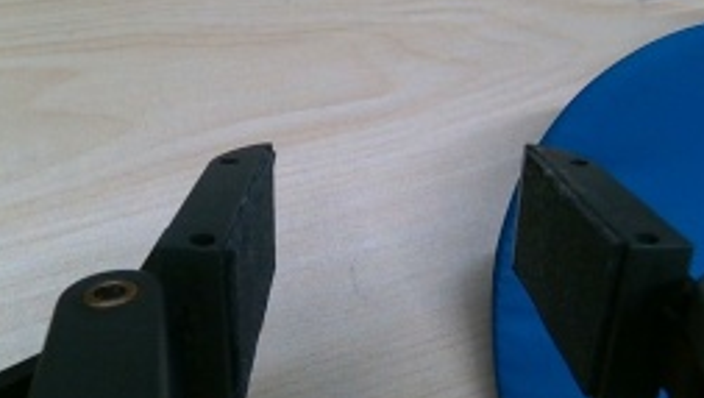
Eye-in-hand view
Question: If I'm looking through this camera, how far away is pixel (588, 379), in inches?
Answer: 3.3 inches.

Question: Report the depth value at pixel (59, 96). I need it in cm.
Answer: 16.3 centimetres.

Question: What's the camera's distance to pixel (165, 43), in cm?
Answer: 17.7 centimetres.

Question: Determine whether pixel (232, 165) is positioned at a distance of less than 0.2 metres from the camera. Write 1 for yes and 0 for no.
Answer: 1

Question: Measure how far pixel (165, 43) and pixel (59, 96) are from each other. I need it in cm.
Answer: 3.3 centimetres.

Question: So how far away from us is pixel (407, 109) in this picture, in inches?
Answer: 6.9 inches.

